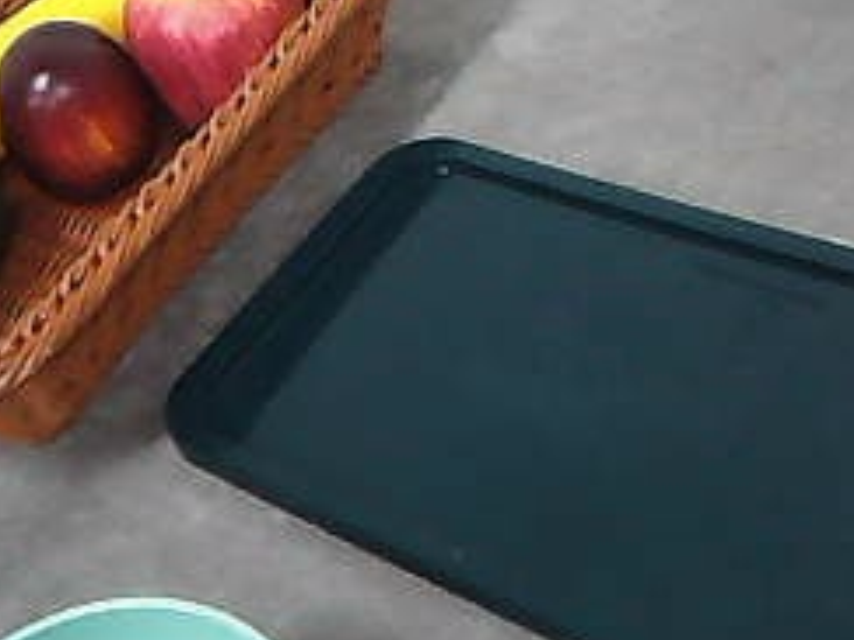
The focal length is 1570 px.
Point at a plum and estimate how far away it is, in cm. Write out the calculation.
Location: (71, 106)
Edges: (19, 168), (127, 59)
Span in the image = √((127 - 19)² + (168 - 59)²) = 153 px
Real span ≈ 5.9 cm
Distance = focal length × real span / span in the image = 1570 × 5.9 / 153 = 60.5 cm
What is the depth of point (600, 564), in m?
0.454
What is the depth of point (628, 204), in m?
0.544
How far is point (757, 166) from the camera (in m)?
0.553
